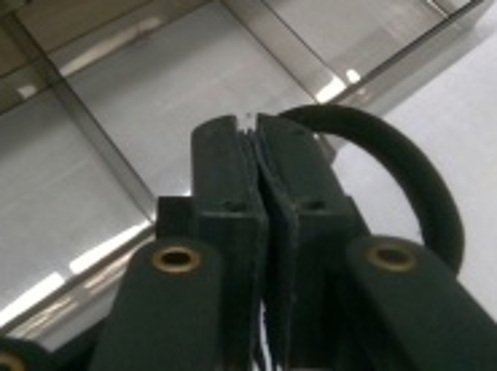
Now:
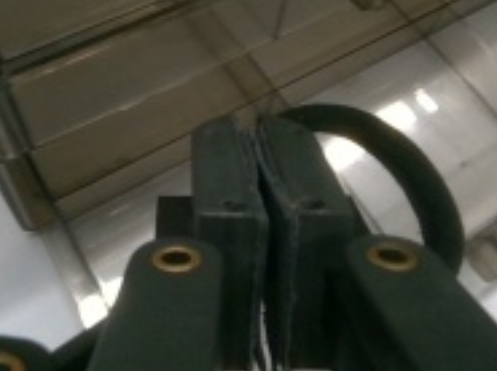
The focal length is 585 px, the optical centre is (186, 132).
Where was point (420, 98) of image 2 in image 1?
[212, 57]
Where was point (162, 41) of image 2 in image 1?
out of view
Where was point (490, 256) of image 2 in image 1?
hidden
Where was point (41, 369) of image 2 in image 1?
on the gripper
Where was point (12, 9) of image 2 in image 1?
out of view
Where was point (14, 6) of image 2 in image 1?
out of view
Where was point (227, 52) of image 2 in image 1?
out of view
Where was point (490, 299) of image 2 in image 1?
hidden
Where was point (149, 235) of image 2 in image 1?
out of view
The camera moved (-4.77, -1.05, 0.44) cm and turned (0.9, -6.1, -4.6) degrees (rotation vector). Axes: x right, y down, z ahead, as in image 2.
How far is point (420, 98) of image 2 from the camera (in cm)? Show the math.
Match in image 1: (212, 57)
Lens distortion: small
Corrected for the turn = (212, 57) rotated by (-0.9, 6.1, 4.6) degrees = (280, 70)
Disparity in x = 280 - 420 = -140 px
Pixels from centre = 280 - 186 = 94 px
Depth = (focal length * move right - pixels from centre * move ahead) / disparity = (585 * (-4.77) - 94 * 0.44) / (-140) = (-2790.45 - 41.36) / (-140) = -2831.81 / (-140) = 20.2 cm
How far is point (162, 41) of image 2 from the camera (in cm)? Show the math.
Match in image 1: out of view, so can't triangulate
Estimated depth ~ 13.5 cm
